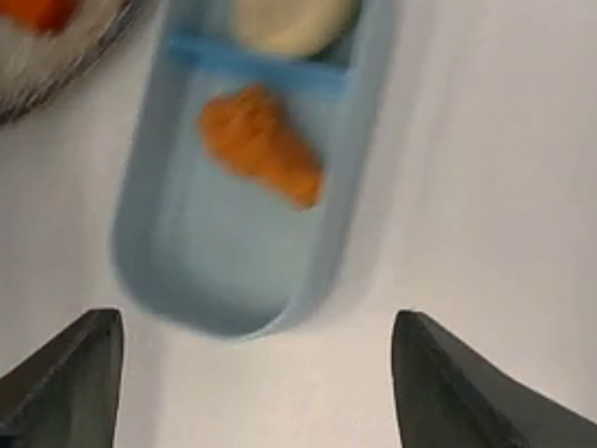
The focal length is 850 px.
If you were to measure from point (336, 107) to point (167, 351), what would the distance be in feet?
0.488

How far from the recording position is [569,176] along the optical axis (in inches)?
14.13

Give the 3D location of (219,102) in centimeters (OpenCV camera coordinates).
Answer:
(-3.6, -5.5, 38.7)

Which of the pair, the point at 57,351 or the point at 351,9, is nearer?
the point at 57,351

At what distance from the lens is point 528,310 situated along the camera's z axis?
36.2 centimetres

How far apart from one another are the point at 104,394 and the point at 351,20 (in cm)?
27.5

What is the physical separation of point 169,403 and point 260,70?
0.170m

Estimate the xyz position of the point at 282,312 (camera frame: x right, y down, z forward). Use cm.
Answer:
(-0.7, 3.8, 36.5)

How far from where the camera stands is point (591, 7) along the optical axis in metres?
0.360

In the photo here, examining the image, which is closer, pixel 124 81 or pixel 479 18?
pixel 479 18

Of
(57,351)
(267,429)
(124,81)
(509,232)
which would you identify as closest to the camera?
(57,351)

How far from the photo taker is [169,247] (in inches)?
16.67

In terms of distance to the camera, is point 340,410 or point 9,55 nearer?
point 340,410

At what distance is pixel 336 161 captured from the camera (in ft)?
1.198

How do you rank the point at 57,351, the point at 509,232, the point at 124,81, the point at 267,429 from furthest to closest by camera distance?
the point at 124,81
the point at 267,429
the point at 509,232
the point at 57,351

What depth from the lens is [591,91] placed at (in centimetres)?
35.8

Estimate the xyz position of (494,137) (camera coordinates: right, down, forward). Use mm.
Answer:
(85, -38, 371)

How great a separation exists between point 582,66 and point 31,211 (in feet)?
0.954

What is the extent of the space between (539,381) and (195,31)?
22.4 centimetres

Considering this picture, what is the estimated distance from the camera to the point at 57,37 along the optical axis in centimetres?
45.2

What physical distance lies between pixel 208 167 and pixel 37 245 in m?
0.112

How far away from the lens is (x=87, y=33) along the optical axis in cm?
44.2

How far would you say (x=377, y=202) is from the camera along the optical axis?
1.278 ft
